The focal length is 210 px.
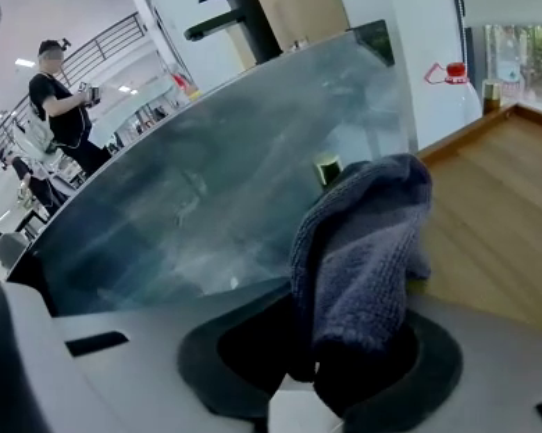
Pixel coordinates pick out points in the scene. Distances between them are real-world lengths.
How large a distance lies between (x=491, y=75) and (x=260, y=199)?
687 mm

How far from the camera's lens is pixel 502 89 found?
0.115 meters

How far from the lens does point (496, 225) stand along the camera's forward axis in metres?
0.095

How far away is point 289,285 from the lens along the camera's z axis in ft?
0.324

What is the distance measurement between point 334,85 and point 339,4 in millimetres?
193

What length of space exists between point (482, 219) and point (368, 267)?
0.116 meters

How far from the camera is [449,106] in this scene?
23.7 centimetres

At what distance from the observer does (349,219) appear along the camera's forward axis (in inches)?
3.68

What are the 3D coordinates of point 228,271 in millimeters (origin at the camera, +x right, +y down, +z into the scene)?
(-47, 60, 238)

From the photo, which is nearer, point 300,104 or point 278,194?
point 300,104

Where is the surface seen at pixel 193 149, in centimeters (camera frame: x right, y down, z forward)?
(-6.5, -5.3, 16.8)

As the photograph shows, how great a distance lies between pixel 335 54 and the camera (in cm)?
16.6

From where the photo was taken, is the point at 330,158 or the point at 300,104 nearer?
the point at 330,158

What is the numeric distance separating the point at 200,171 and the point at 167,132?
4.1 cm

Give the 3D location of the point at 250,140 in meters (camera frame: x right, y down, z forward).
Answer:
(-0.020, -0.067, 0.182)

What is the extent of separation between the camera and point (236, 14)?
0.284 m

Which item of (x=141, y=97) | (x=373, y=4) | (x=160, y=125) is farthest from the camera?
(x=141, y=97)

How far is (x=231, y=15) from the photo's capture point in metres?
0.284

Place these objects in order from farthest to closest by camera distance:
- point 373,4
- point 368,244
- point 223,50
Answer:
point 223,50
point 373,4
point 368,244

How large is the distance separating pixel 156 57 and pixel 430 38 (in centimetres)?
637.9

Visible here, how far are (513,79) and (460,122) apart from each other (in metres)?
0.539

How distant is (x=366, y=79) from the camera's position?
192 millimetres

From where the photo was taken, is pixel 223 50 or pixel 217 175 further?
pixel 223 50
